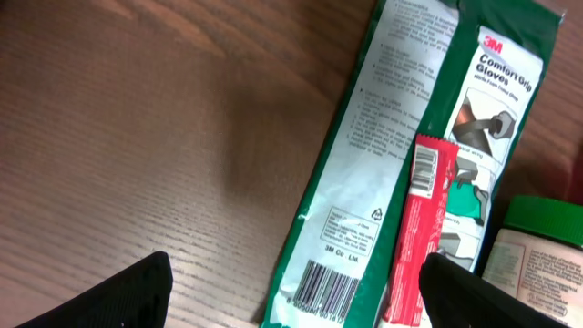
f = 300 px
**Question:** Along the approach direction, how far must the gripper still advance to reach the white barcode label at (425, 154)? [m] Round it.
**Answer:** Estimated 0.11 m.

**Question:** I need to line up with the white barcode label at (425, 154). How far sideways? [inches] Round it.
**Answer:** 3 in right or so.

